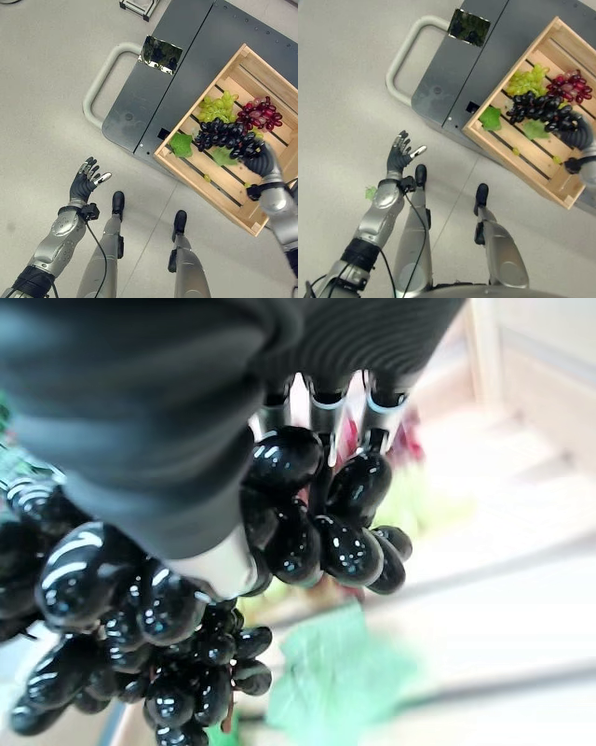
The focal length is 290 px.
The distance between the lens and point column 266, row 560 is 4.3 inches.
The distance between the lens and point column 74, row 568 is 3.5 inches.
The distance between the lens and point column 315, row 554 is 4.3 inches.
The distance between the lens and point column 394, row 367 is 3.1 inches.
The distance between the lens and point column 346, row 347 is 2.7 inches.
